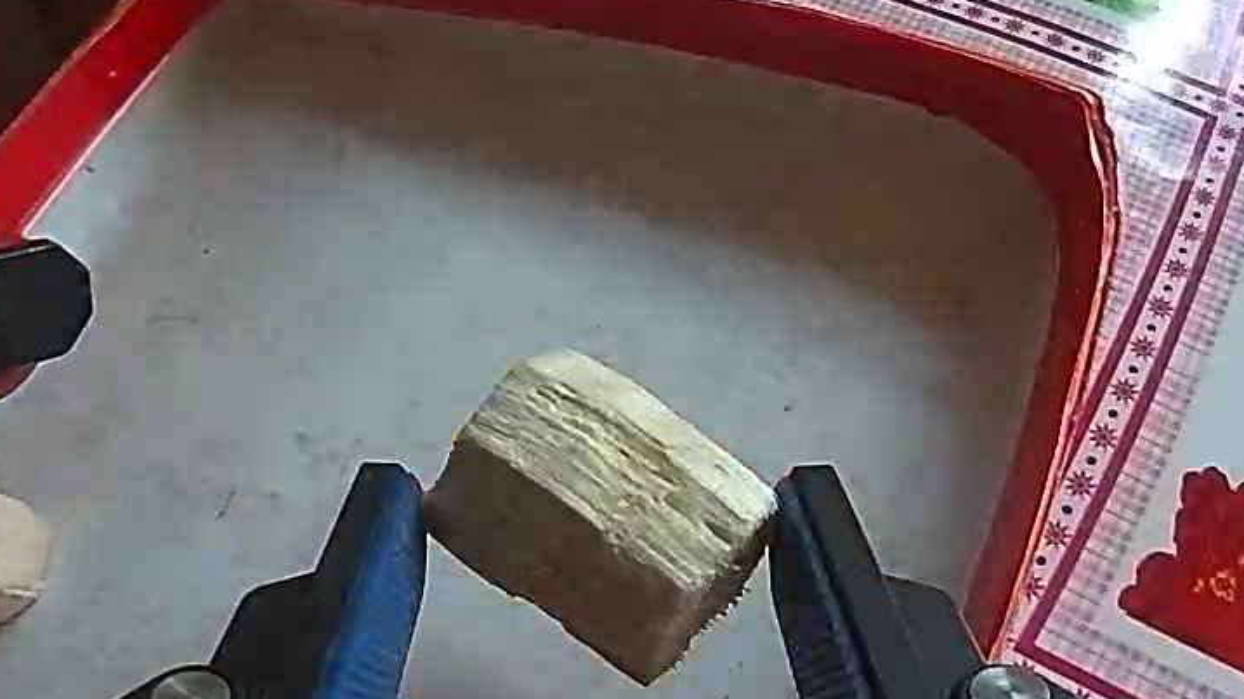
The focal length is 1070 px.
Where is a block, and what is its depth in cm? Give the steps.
Location: (585, 498)
Edges: (470, 419), (732, 598)
Span in the image = sqrt((732 - 470)^2 + (598 - 419)^2) = 317 px
True span: about 3.4 cm
Depth = focal length * true span / span in the image = 1070 * 3.4 / 317 = 11.5 cm
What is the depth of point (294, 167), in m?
0.217
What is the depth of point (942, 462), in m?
0.153
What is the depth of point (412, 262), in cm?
19.6
